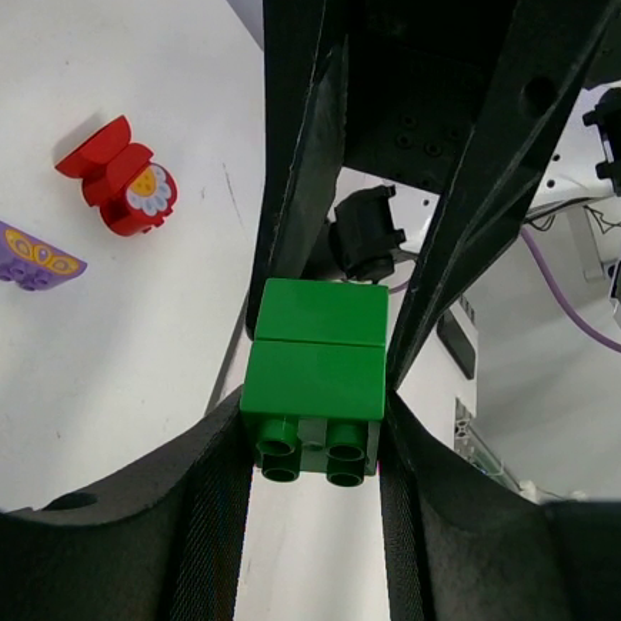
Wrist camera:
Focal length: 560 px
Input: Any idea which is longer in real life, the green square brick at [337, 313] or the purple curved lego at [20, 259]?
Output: The purple curved lego
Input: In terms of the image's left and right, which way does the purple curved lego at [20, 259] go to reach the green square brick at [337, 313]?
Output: Right
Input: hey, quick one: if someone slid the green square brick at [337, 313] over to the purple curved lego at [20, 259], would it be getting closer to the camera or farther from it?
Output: Farther
